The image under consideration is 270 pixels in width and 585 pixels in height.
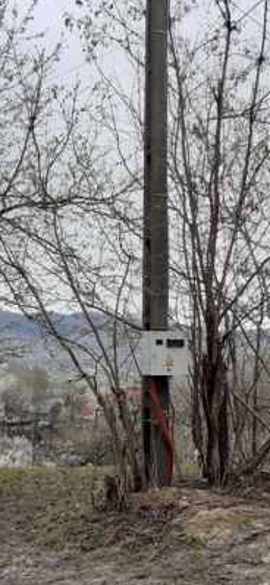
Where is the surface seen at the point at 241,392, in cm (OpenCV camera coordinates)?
(122, 114, 881)

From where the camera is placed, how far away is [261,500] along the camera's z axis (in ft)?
22.1

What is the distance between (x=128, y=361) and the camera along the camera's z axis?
289 inches

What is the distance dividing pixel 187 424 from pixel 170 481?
3.70 feet

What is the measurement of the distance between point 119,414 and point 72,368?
2.41 ft

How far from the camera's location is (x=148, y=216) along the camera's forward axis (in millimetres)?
7431

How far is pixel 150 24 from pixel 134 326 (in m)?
2.91

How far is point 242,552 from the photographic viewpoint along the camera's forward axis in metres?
5.28

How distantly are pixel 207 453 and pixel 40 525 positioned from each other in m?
1.70

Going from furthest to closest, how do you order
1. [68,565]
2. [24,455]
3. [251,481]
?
[24,455] > [251,481] > [68,565]

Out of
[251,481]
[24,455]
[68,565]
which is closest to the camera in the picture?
[68,565]

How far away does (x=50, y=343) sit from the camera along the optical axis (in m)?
8.10

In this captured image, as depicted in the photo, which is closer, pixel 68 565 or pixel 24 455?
pixel 68 565

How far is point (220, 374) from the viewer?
7281 mm

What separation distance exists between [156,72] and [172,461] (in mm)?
3701

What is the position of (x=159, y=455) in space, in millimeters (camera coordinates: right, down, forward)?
(222, 1499, 7053)

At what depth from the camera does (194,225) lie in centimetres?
750

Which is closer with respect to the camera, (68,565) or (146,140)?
(68,565)

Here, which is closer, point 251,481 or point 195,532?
point 195,532

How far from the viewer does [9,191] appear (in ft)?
27.7

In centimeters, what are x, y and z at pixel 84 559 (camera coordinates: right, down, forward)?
(-38, 201, 572)

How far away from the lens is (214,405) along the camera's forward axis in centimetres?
721

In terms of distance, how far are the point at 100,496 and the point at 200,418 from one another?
1.26 m
